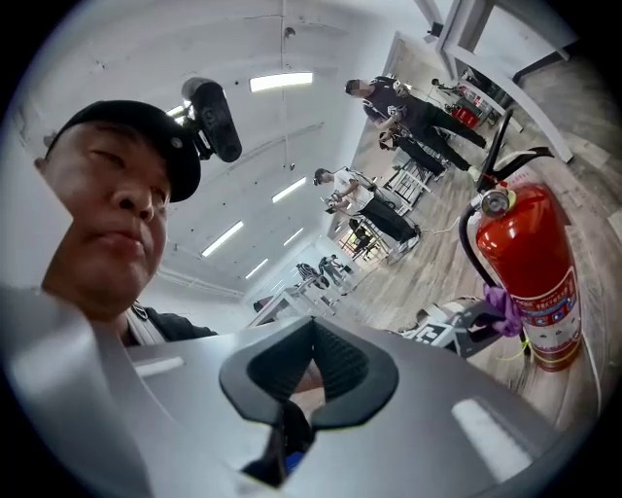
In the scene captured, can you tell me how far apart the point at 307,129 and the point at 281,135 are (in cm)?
76.2

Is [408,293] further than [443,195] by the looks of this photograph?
No

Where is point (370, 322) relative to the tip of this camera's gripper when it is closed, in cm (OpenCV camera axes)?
(44.7, 55.5, 96.9)

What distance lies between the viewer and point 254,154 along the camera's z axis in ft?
8.79

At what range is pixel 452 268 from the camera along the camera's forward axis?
657mm

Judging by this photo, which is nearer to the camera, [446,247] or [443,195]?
[446,247]

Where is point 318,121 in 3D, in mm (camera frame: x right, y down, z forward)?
(56, -3198, 3083)

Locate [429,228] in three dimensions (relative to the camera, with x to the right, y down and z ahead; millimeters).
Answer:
(1275, -214, 1424)

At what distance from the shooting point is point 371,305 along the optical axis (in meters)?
1.32

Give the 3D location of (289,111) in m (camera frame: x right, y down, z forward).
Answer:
(-0.554, -2.793, 2.382)

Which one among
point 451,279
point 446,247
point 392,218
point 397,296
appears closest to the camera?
point 451,279

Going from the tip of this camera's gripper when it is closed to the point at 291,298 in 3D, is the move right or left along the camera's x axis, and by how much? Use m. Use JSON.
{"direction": "left", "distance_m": 0.238}

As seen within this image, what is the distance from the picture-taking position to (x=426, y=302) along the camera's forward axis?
26.57 inches

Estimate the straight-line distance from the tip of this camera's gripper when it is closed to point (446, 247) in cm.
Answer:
119.8

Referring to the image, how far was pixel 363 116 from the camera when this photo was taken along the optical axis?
2.50 meters

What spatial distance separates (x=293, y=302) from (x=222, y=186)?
2.81 m

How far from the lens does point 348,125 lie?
293.9 cm

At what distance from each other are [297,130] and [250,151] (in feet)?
4.16

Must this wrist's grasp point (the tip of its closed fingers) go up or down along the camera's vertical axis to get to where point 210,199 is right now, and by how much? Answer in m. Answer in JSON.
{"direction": "up", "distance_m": 1.042}

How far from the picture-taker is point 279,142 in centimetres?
291.0

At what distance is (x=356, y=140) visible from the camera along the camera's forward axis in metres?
3.11

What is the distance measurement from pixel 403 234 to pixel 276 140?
318.2cm

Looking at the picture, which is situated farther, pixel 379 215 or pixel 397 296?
pixel 379 215

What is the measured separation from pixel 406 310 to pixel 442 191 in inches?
83.09

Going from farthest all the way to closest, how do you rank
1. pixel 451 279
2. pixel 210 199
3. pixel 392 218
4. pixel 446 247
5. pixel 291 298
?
pixel 210 199, pixel 392 218, pixel 291 298, pixel 446 247, pixel 451 279

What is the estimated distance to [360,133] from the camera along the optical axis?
2899mm

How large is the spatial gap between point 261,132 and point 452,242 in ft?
11.32
